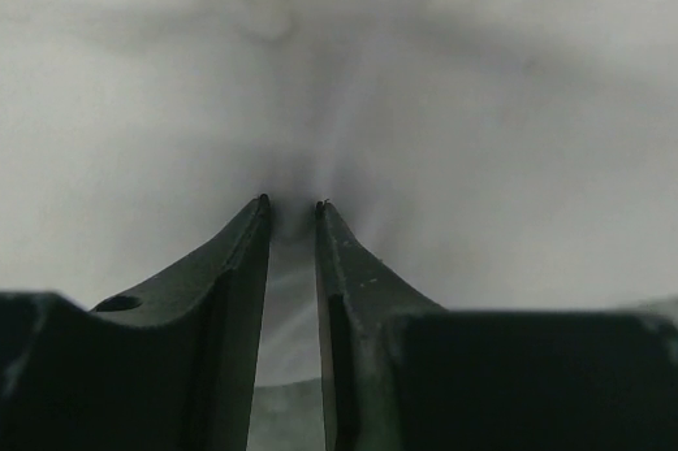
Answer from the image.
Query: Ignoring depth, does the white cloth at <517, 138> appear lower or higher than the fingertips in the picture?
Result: Higher.
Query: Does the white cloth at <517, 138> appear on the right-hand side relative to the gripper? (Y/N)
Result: Y.
